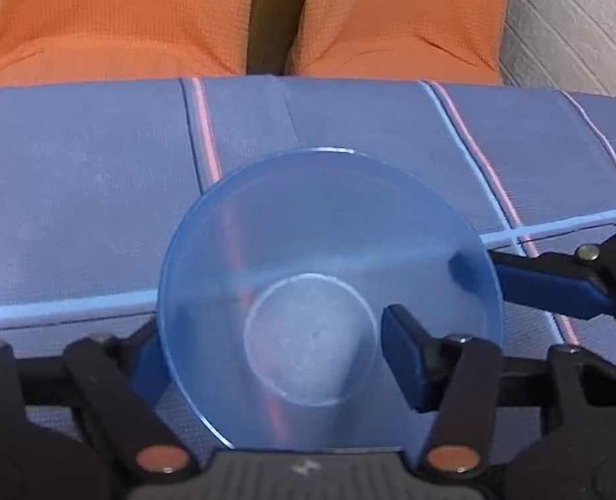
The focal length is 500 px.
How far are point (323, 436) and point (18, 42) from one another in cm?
61.5

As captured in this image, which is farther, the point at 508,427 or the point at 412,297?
the point at 508,427

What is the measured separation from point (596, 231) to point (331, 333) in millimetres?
212

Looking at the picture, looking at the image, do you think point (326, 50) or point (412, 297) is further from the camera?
point (326, 50)

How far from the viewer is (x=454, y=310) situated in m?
0.143

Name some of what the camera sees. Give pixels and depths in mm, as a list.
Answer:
- striped purple-blue tablecloth (28,185): 183 mm

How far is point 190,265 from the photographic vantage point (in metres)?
0.127

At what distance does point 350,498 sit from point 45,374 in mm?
65

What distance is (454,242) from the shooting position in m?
0.142

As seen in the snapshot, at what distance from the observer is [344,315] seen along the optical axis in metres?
0.149

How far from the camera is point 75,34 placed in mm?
543

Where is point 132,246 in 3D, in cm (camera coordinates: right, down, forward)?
(-6.8, -0.1, 18.5)

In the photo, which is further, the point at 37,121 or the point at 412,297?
the point at 37,121

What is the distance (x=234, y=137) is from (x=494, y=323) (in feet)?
0.485

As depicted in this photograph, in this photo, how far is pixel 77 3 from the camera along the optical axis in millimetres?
511

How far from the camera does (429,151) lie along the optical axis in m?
0.262

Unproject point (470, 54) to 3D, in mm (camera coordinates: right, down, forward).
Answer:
(284, -336, 780)

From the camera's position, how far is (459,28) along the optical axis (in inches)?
29.23
